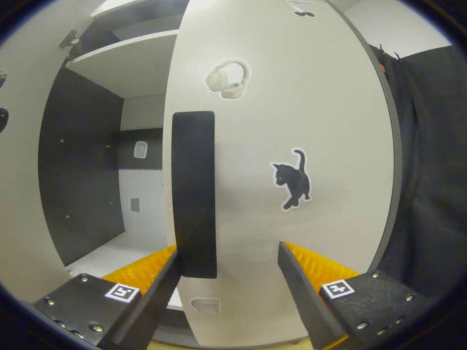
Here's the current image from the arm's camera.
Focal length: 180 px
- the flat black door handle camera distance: 12.1 centimeters
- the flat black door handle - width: 3.0 centimeters
